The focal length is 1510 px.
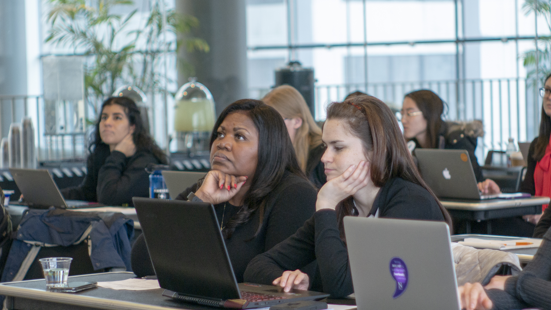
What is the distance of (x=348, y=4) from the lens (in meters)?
18.4

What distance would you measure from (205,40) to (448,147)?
7.04 meters

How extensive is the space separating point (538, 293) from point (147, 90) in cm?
1246

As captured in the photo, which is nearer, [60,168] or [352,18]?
[60,168]

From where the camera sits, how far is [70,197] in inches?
374

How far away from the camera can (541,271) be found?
12.0 ft

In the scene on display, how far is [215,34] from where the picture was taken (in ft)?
52.4

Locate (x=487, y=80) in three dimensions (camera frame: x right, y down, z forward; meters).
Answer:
(2.37, -0.83, 16.85)

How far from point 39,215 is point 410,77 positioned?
38.8ft

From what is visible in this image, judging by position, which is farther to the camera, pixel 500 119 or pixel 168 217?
pixel 500 119

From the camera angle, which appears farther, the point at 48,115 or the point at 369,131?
the point at 48,115

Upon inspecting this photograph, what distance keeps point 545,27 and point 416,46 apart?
253 cm

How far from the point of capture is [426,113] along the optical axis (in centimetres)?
920

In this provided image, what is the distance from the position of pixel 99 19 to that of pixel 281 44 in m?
3.36

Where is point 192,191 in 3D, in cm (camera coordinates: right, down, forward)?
(-29, 13, 538)

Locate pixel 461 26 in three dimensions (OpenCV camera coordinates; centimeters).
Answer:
(209, -144, 1696)

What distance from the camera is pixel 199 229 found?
3.42 meters

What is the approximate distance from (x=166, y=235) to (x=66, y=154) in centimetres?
1140

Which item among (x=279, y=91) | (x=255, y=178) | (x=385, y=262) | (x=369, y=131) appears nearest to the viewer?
(x=385, y=262)

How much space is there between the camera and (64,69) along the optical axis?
1250cm

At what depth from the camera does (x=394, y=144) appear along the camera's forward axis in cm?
422

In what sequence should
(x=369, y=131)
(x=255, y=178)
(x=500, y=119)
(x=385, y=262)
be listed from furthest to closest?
(x=500, y=119)
(x=255, y=178)
(x=369, y=131)
(x=385, y=262)

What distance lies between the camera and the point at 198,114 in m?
13.4
